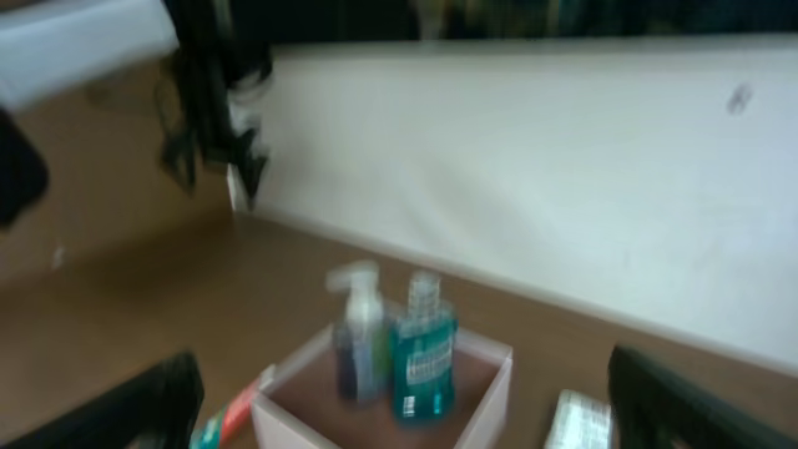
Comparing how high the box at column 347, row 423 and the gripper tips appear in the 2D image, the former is lower.
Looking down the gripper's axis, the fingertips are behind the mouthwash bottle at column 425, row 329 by 25.0 cm.
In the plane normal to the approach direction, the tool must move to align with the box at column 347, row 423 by 5.6 cm to the left and 32.2 cm down.
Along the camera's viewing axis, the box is 45.3 cm out.
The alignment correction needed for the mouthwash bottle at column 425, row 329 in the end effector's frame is 2.8 cm to the right and 19.2 cm down.
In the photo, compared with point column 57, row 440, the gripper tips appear higher.
